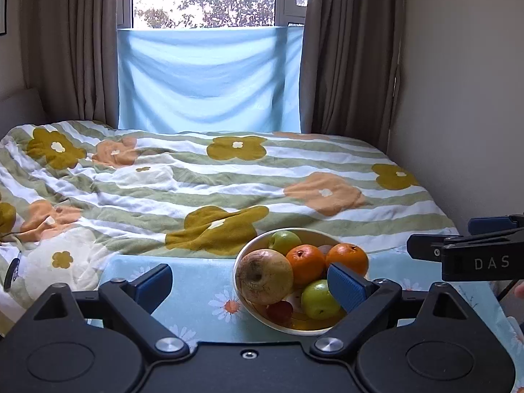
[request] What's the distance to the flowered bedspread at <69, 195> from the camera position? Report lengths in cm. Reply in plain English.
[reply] The z-distance from the camera to the flowered bedspread at <69, 195> is 87.5 centimeters.
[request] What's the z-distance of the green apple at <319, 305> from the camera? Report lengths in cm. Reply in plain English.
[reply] The camera is separated from the green apple at <319, 305> by 31.4 centimeters.
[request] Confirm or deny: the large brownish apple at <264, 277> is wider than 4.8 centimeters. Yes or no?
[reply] yes
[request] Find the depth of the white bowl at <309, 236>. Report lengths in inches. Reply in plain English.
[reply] The white bowl at <309, 236> has a depth from the camera of 17.5 inches.
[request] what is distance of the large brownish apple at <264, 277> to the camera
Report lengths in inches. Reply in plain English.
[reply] In camera coordinates, the large brownish apple at <264, 277> has a depth of 12.3 inches.
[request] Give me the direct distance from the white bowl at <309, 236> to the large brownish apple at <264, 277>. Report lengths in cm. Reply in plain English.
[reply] The 3D distance between the white bowl at <309, 236> and the large brownish apple at <264, 277> comes to 15.8 centimeters.
